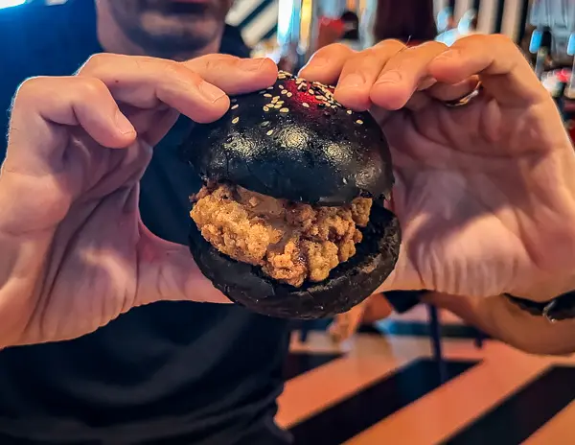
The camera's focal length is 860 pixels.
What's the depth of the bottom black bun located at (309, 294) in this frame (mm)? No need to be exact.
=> Roughly 360 millimeters.
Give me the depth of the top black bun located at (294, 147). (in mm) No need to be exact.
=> Roughly 347 millimeters.
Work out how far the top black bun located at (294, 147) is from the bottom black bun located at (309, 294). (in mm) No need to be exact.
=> Roughly 62 millimeters.
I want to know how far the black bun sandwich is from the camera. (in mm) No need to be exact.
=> Roughly 370 millimeters.
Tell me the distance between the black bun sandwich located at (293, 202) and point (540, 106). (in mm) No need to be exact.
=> Roughly 119 millimeters.
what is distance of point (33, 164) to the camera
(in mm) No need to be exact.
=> Roughly 353 millimeters.
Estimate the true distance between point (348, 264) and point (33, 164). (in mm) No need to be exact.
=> Roughly 140 millimeters.
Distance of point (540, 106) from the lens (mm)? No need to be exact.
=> Roughly 382 millimeters.
